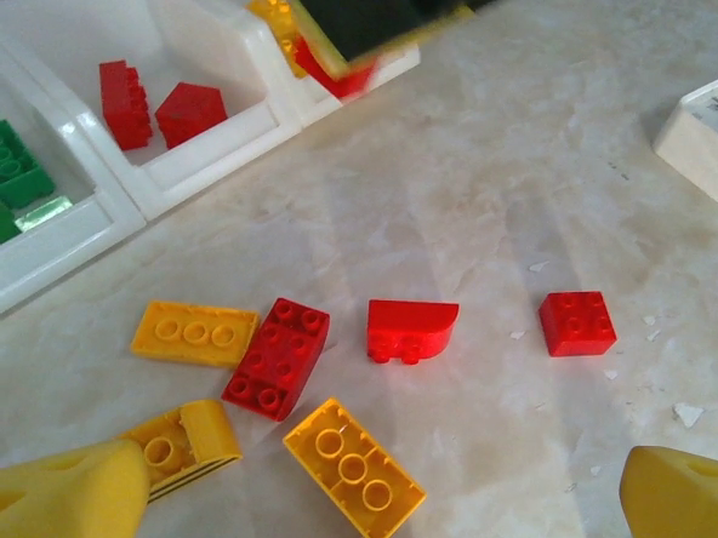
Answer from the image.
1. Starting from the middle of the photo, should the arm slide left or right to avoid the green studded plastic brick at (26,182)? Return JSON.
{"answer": "right"}
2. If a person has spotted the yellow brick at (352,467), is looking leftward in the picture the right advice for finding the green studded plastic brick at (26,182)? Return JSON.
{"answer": "yes"}
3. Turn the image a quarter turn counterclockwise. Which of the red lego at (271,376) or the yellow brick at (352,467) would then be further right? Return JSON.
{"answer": "the yellow brick"}
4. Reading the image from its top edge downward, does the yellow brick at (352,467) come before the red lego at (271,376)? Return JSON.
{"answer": "no"}
